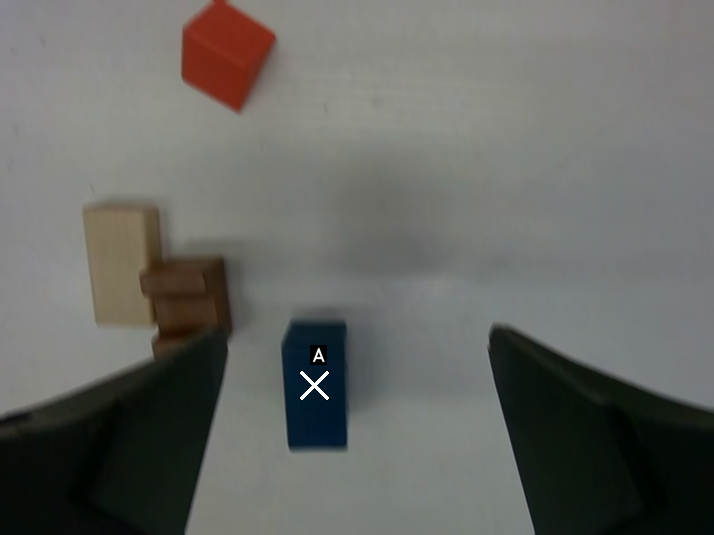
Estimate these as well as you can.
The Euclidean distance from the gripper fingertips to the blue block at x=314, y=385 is 6.5 centimeters.
